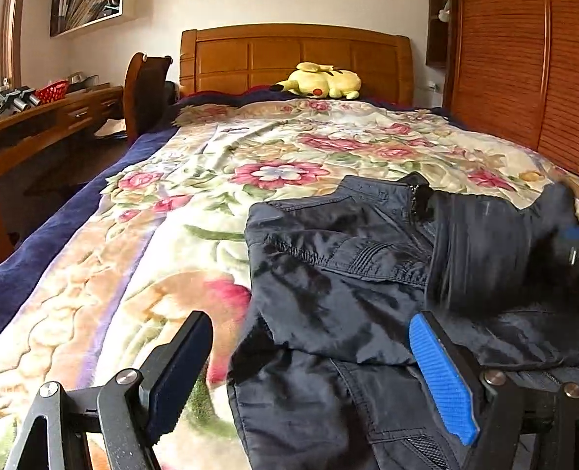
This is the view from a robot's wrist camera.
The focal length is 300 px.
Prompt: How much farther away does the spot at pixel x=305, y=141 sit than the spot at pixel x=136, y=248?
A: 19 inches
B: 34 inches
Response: A

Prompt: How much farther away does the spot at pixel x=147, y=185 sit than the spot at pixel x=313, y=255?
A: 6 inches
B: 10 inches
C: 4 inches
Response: B

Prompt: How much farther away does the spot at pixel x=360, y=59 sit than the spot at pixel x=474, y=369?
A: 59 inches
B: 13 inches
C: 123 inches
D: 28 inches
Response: A

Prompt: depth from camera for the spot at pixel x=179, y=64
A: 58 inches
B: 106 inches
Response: A

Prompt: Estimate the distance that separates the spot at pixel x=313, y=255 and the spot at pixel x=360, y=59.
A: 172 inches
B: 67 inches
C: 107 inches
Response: B

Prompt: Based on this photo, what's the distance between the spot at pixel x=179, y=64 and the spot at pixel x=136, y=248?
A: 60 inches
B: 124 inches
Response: A

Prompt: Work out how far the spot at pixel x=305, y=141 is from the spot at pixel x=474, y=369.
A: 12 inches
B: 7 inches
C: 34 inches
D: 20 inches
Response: C

